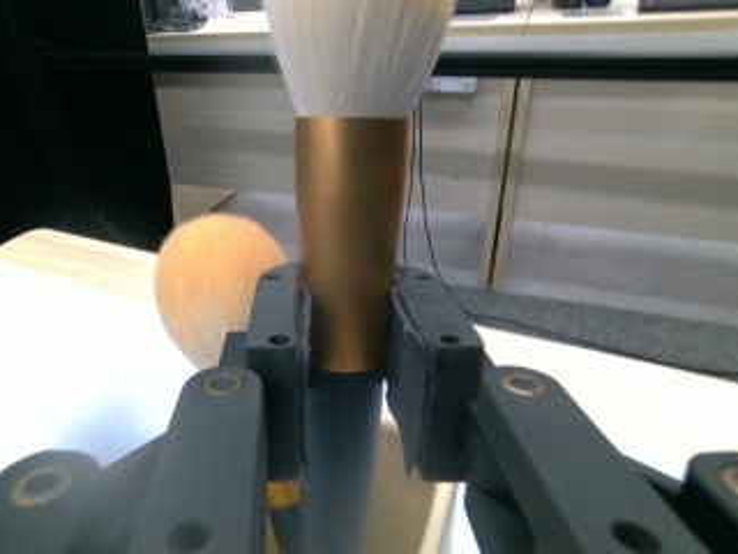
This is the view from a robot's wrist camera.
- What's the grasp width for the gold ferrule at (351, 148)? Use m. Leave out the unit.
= 0.018
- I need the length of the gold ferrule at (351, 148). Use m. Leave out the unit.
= 0.045
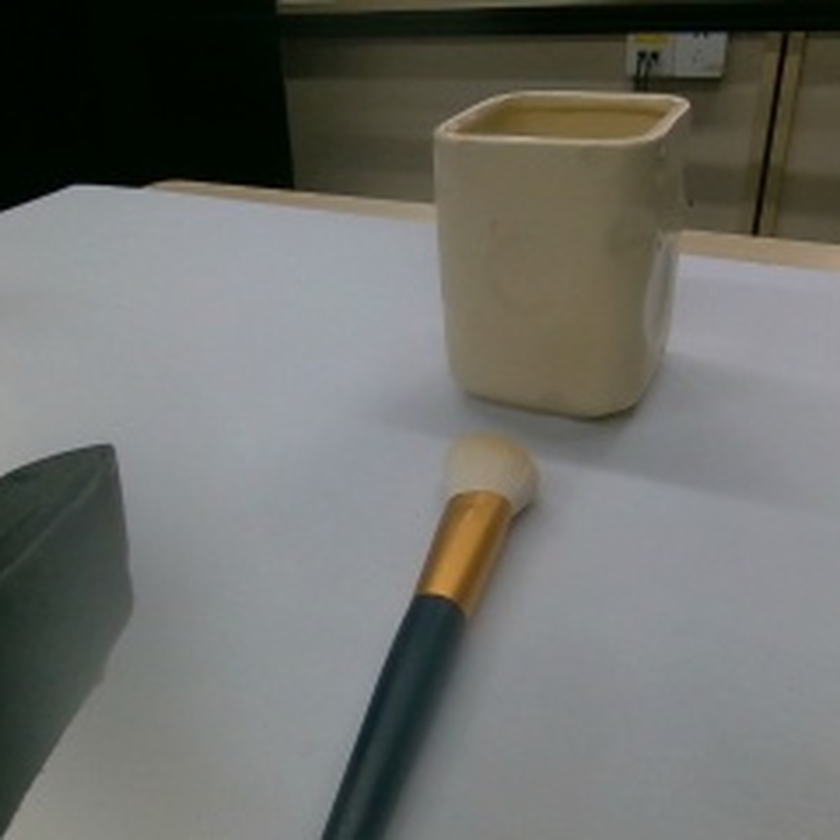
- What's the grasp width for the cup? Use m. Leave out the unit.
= 0.086
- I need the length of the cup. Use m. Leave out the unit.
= 0.132
